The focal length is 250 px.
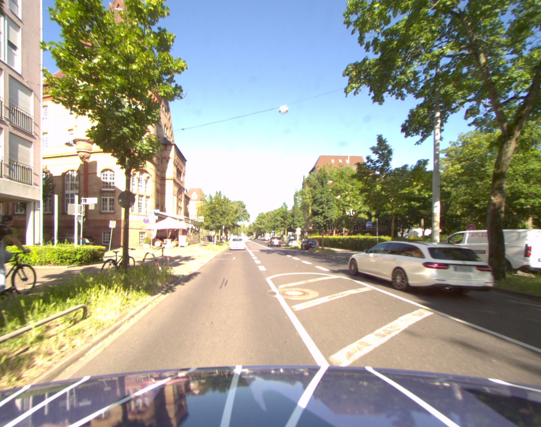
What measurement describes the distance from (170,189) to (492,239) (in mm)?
38949

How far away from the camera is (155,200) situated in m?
31.3

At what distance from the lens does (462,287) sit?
5.89m

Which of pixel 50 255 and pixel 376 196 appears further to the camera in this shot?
pixel 376 196

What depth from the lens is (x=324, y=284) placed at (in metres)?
8.72

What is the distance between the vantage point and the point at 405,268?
7494 mm

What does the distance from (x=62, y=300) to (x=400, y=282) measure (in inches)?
328

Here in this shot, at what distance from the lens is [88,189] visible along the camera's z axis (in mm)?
26550

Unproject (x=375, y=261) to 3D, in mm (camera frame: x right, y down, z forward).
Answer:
(3540, 1684, 9150)

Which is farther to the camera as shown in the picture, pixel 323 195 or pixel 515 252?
pixel 323 195

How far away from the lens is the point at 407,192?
15.8m

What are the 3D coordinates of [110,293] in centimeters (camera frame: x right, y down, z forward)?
(-341, 168, 485)

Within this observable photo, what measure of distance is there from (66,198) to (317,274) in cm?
3101

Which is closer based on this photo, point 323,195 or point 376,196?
point 376,196

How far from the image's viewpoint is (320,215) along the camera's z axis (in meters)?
29.3

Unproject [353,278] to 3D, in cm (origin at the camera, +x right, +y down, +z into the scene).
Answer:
(328, 267, 1060)

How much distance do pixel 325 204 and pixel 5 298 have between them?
25656mm

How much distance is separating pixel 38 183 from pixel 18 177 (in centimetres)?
116

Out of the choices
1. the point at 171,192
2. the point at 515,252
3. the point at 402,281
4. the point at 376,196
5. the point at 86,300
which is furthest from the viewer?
the point at 171,192

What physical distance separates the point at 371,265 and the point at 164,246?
897 inches

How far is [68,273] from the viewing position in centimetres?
875

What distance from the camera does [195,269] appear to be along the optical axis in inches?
474

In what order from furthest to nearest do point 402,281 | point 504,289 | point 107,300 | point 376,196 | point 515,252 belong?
point 376,196 > point 515,252 > point 402,281 > point 504,289 > point 107,300
